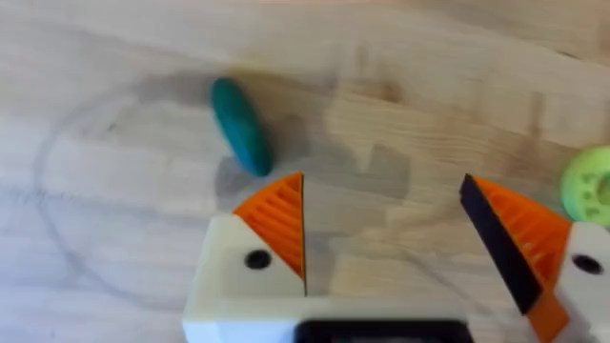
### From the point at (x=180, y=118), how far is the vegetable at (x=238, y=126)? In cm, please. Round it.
6cm

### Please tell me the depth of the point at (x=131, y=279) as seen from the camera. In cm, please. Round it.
31cm

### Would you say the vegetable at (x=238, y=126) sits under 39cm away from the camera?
yes

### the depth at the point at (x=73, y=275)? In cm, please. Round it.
30cm

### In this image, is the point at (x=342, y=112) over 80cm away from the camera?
no

